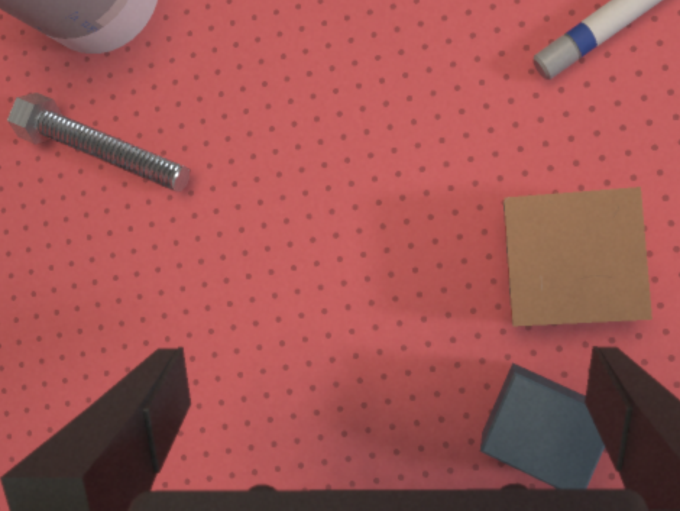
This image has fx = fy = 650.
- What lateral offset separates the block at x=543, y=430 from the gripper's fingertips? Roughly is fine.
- About 44 mm to the right, I think.
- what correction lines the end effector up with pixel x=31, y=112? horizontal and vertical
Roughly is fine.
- Jog 128 mm to the left and 33 mm up.
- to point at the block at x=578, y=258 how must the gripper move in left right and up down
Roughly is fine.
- Roughly 56 mm to the right and 2 mm up.
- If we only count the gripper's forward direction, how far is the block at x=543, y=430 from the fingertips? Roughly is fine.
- 33 mm forward.
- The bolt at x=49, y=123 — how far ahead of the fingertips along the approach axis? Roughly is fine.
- About 119 mm along the axis.
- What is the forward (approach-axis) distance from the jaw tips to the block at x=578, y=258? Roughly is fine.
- Close to 58 mm.
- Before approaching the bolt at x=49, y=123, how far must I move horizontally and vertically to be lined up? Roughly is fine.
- Needs 123 mm to the left and 29 mm up to point at the bolt at x=49, y=123.
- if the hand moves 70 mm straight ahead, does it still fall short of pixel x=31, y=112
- yes
